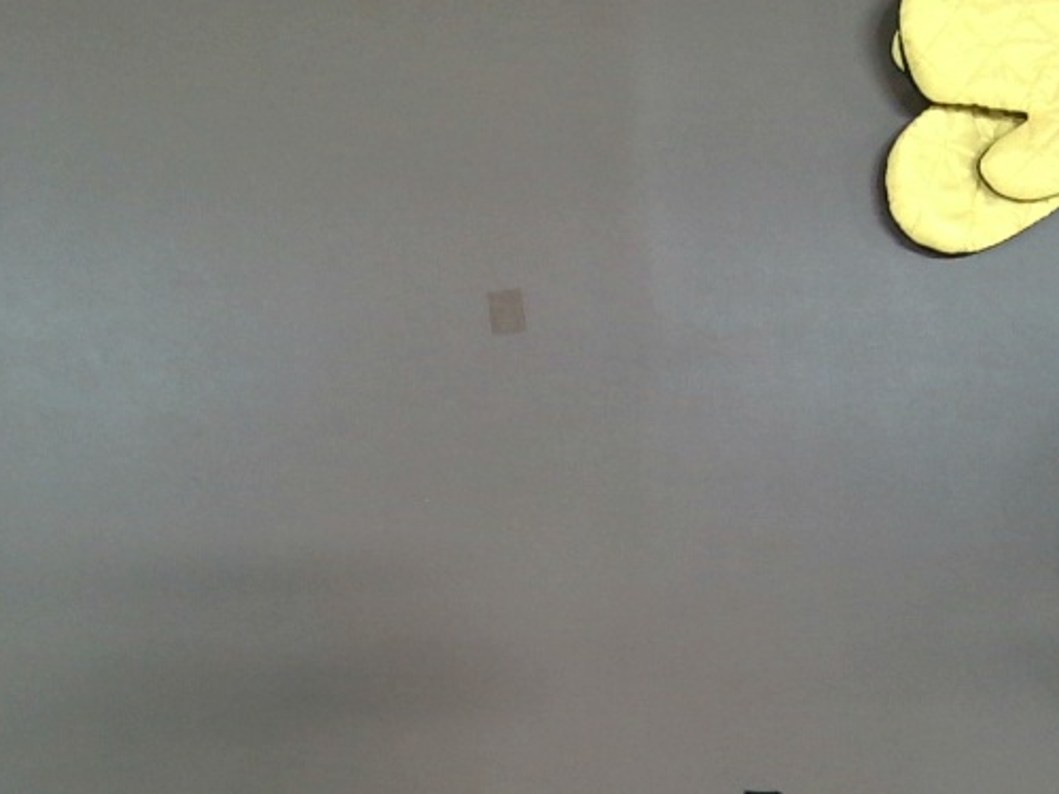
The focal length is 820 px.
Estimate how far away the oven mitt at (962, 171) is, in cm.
54.1
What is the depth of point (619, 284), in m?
0.564
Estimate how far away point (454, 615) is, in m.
0.587
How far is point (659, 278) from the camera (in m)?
0.563
